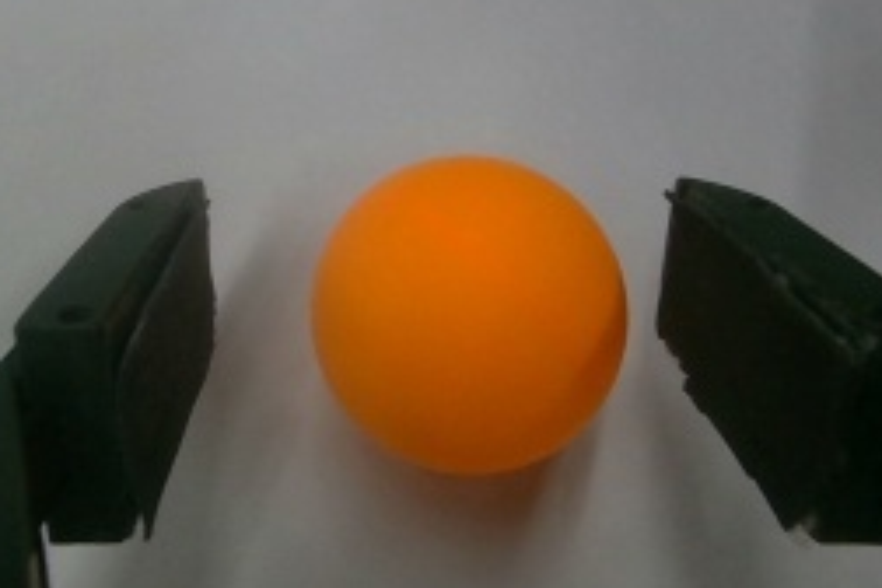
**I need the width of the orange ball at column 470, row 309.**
About 4 cm.

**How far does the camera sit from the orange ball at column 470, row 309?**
Roughly 8 cm.

